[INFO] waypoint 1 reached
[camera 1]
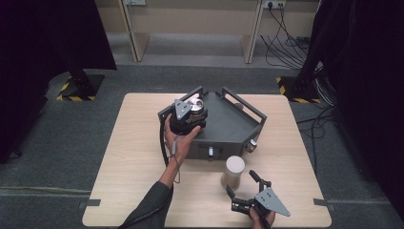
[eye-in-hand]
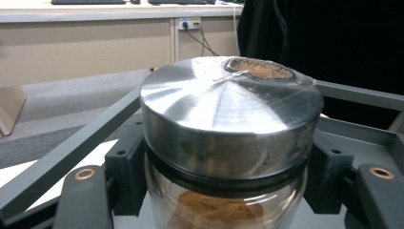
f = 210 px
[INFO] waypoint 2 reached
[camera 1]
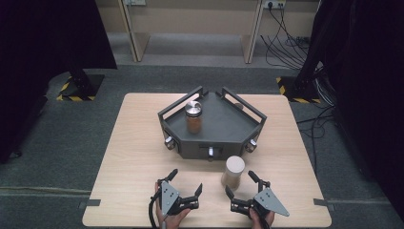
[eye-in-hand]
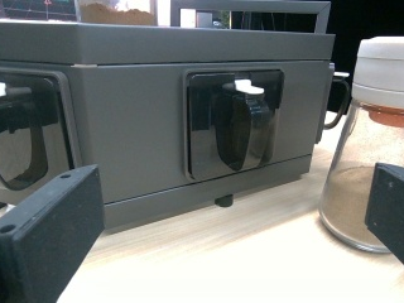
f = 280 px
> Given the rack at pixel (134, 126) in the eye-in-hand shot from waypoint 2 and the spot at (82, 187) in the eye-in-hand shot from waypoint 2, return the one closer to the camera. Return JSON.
{"value": "spot at (82, 187) in the eye-in-hand shot from waypoint 2"}
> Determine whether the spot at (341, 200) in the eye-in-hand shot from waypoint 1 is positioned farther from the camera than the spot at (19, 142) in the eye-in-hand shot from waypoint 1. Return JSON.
{"value": false}
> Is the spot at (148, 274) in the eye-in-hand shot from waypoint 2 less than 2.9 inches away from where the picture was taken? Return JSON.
{"value": false}
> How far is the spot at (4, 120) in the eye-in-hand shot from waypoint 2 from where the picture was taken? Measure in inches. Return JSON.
{"value_in": 6.2}
